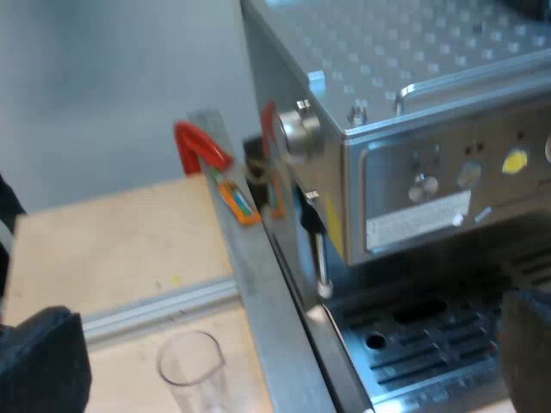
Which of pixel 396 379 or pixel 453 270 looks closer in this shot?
pixel 396 379

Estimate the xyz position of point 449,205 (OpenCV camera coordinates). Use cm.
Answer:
(10.2, -0.9, 32.1)

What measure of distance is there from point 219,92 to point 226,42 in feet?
0.380

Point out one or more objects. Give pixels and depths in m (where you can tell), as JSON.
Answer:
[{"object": "measuring glass", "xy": [192, 365]}, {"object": "slotted drip tray", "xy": [430, 345], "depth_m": 0.480}, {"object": "pale wooden tabletop", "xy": [113, 240], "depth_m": 0.712}, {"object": "steam wand", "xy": [320, 258], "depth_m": 0.476}]

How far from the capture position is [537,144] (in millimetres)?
311

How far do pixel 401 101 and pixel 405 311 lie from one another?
290mm

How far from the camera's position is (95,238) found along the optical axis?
71.8 cm

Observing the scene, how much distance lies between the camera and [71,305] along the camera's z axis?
63.3 centimetres

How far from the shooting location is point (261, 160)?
68.2 cm

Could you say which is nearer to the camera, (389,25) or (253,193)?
(389,25)

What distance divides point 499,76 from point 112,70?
100.2 cm

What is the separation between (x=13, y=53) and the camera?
105.7 centimetres

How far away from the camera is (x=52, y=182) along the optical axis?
125.9 centimetres

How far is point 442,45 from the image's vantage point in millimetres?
314

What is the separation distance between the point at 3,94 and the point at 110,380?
814mm

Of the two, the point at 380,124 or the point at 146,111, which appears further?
the point at 146,111

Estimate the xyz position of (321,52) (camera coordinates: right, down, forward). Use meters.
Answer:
(0.024, -0.103, 0.325)

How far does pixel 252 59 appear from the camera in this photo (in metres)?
0.470
